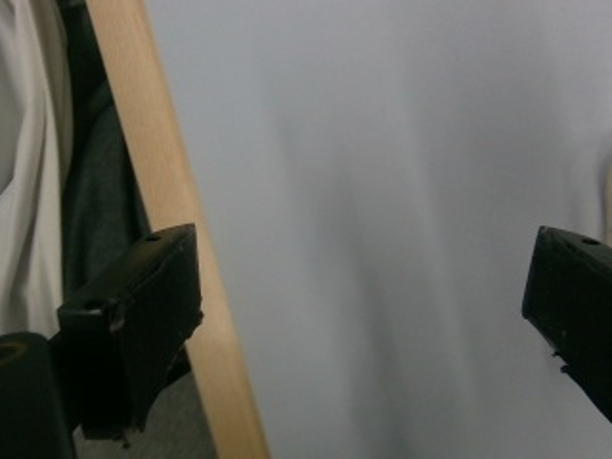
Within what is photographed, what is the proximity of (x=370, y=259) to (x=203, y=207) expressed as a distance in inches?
3.00

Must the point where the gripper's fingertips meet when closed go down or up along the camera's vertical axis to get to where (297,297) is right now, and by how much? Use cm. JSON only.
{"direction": "down", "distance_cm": 2.1}

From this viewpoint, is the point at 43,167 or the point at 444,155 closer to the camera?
the point at 444,155

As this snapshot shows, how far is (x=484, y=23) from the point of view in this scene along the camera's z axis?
0.169 m

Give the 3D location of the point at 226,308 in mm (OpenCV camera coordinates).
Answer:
(-35, 35, 186)

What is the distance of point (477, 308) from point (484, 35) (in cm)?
11.5

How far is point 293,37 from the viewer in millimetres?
176

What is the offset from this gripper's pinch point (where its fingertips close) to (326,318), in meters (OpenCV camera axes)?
(-0.004, 0.031, 0.071)

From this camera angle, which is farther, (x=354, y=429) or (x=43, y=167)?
(x=43, y=167)

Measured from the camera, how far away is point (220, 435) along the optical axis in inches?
7.68

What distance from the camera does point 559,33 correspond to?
0.545ft

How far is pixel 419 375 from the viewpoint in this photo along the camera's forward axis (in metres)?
0.181

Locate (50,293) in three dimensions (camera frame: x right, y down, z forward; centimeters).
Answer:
(-14.7, 3.7, 24.3)

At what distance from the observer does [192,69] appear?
0.590 feet

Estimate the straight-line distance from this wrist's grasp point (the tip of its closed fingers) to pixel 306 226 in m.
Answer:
0.071

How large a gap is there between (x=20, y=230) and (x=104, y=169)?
2.16 inches

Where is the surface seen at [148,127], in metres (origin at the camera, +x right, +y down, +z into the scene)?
(-0.074, -0.048, 0.196)

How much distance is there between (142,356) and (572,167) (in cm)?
17.8

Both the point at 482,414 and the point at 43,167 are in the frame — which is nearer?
the point at 482,414

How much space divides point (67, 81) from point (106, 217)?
7.4 cm

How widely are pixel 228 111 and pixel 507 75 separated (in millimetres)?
119

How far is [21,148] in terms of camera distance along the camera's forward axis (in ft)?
0.711

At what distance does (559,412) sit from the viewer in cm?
17.7

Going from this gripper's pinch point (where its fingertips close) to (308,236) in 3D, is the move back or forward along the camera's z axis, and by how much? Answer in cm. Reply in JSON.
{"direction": "forward", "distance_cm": 6.9}

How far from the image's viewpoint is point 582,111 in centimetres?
16.8
